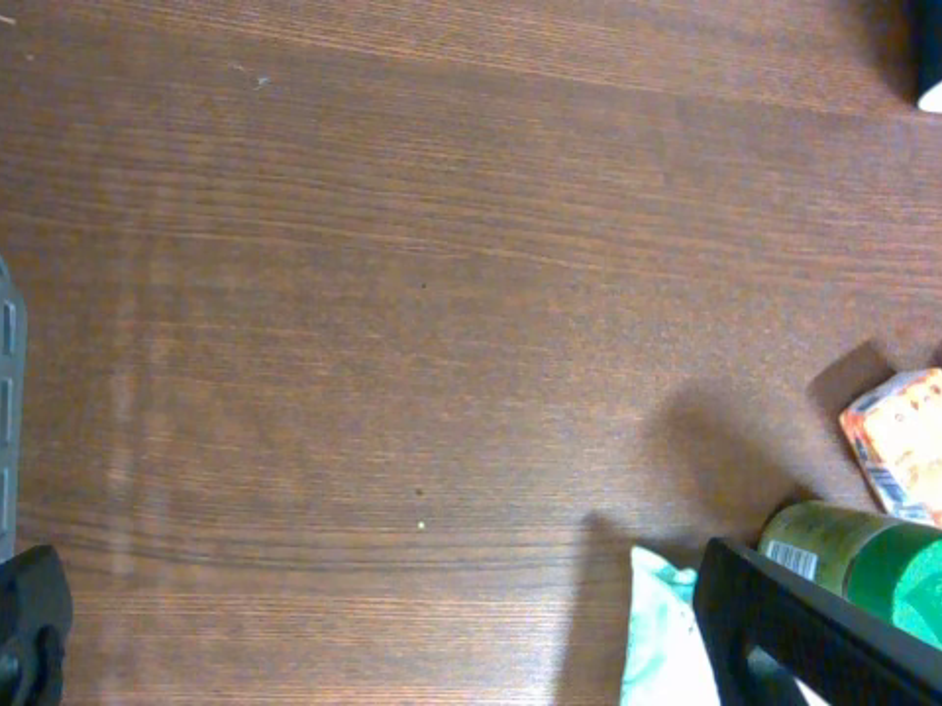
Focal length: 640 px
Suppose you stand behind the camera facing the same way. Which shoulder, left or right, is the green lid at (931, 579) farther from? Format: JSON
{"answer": "left"}
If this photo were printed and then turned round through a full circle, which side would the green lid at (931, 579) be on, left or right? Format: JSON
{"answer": "right"}
